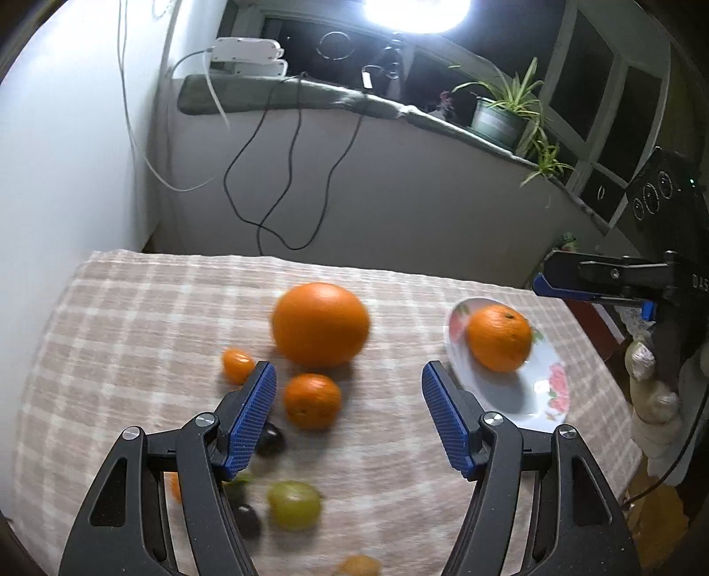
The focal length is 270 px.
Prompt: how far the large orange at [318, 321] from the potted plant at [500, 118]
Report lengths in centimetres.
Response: 69.2

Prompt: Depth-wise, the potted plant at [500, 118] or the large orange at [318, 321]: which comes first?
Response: large orange

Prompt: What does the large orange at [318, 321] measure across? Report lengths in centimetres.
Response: 7.2

